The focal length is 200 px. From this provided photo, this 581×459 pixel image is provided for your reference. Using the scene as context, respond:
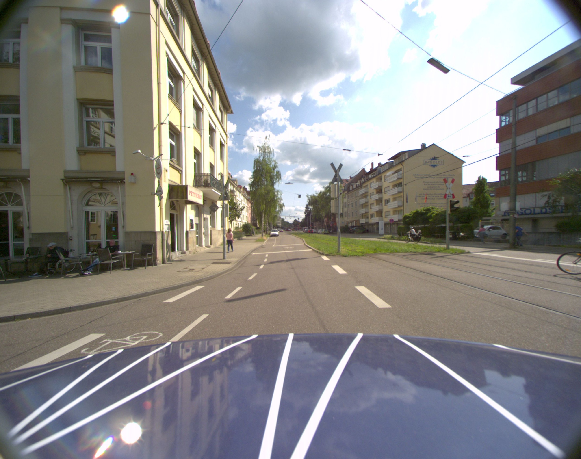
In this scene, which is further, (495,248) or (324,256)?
(495,248)

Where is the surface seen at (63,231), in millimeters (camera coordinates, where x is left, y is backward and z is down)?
(9750, -8718, -13)

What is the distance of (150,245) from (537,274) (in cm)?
1447

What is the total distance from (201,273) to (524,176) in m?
42.6

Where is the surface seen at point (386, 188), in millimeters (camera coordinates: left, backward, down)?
(-22102, -47686, -10111)

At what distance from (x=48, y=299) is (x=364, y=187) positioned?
63158mm

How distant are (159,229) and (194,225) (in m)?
4.15

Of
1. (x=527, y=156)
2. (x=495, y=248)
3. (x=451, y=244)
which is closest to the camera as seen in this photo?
(x=495, y=248)

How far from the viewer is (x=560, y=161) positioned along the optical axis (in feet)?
82.8

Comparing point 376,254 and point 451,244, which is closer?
point 376,254

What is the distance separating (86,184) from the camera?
8634 mm

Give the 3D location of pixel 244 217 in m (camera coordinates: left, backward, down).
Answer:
(16.36, -70.67, -4.79)

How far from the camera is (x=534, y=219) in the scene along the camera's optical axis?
28.5 metres

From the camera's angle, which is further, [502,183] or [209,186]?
[502,183]

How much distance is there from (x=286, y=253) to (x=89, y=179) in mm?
10651

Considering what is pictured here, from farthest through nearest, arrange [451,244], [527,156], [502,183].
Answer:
[502,183], [527,156], [451,244]

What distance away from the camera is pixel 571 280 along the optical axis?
19.4 ft

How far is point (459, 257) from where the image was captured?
10.6 metres

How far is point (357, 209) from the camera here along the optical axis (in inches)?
2555

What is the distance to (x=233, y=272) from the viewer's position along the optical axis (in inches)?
350

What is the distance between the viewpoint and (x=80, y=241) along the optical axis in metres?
9.04

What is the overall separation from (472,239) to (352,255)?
18.0 meters

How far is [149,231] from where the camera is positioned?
9087 millimetres
